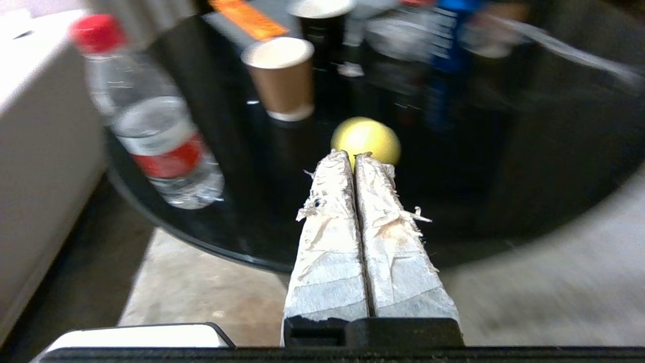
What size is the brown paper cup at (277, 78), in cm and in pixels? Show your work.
True size ~ 11.2 cm
Endpoints: (277, 38), (277, 119)
Size in the image = 119 - 38 = 81 px
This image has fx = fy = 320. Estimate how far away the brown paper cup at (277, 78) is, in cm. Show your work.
Distance from the camera = focal length * true size / size in the image = 320 * 11.2 / 81 = 44.2 cm
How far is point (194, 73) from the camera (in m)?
0.612
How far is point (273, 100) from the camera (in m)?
0.452
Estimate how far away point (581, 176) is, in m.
0.354
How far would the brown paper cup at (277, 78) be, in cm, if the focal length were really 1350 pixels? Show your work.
Distance from the camera = focal length * true size / size in the image = 1350 * 11.2 / 81 = 186.7 cm
